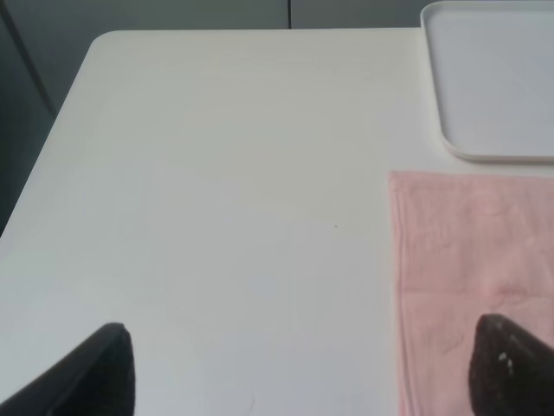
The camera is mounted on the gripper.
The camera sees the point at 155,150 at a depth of 0.533 m.
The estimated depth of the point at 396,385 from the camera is 0.371 m.
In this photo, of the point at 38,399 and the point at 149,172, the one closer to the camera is the point at 38,399.
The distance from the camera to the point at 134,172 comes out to 0.512 m.
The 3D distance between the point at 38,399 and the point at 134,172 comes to 0.449 m.
